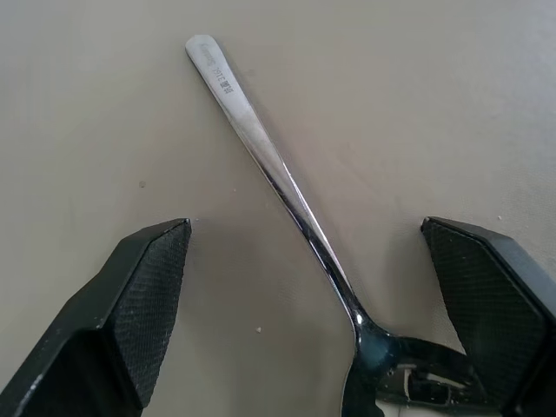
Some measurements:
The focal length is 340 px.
[request] Give me the depth of the spoon at pixel x=278, y=169. In cm, please. No need to be exact. It may not be in the frame, in which case answer none.
[reply] The depth is 11 centimeters.
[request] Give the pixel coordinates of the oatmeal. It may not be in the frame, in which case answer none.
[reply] none
